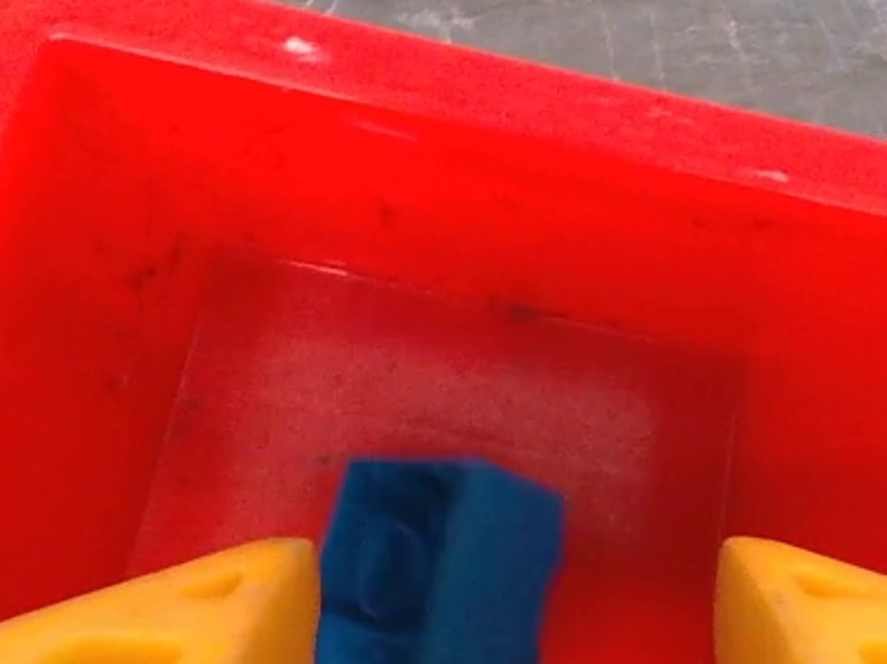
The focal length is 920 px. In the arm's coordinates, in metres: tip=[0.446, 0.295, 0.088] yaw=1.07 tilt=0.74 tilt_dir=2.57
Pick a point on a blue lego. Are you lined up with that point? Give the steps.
Blue lego: at (427, 623)
Spot straight below the gripper: (504, 564)
Offset right in the image: about -0.011 m
Offset up in the image: about -0.007 m
Image right, in the arm's axes = (cos(yaw), sin(yaw)) = (cos(1.07), sin(1.07)) = (0.480, 0.877)
Image up, in the arm's axes = (-sin(yaw), cos(yaw)) = (-0.877, 0.480)
Move = offset right * image right + offset up * image up = -0.011 * (0.480, 0.877) + (-0.007) * (-0.877, 0.480) = (0.001, -0.013) m
Goal = tip + move = (0.446, 0.295) + (0.001, -0.013) = (0.447, 0.282) m
Length of the move = sqrt(0.001^2 + (-0.013)^2) = 0.013 m
Lined up (within 0.02 m)? 0.013 < 0.02, so yes
